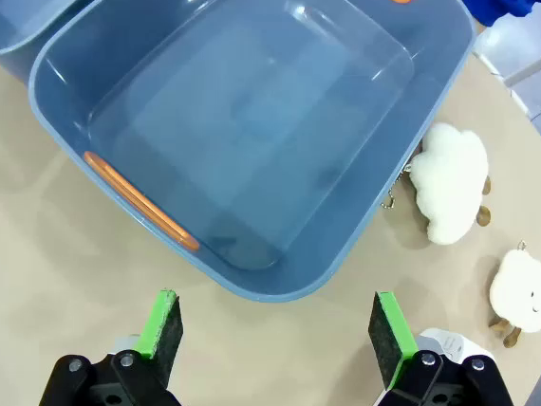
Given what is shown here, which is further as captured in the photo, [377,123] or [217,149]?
[377,123]

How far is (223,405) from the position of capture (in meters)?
0.233

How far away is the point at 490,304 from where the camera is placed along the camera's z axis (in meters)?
0.286

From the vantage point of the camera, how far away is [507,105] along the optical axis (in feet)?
1.059

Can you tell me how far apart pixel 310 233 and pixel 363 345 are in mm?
111

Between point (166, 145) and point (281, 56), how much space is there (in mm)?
120

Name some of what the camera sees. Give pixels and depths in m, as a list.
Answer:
- basket (249,130): 0.256 m

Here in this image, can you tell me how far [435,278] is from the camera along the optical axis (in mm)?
277

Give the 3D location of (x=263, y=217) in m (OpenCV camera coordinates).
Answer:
(-0.005, 0.011, 0.248)

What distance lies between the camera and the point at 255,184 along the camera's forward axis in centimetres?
25.1

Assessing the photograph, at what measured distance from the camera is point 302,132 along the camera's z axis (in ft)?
0.863

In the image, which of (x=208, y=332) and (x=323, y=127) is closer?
(x=208, y=332)

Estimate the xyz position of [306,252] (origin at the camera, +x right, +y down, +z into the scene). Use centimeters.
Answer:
(2.2, 3.1, 21.1)

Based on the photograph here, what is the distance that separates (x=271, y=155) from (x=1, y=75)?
10.37 inches

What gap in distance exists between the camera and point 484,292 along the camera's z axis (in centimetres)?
28.6

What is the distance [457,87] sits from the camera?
0.309 m

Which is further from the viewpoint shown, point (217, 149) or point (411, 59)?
point (411, 59)

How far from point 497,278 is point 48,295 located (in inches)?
15.27
